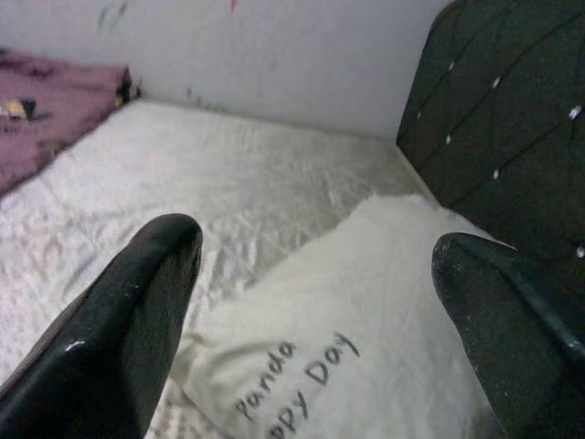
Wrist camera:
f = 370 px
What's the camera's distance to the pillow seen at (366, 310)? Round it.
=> 42 centimeters
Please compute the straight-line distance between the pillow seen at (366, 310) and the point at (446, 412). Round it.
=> 12 centimeters
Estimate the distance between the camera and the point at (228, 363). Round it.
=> 39 centimeters
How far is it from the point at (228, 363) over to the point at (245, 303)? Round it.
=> 8 centimeters
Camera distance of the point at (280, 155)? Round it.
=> 120 centimeters
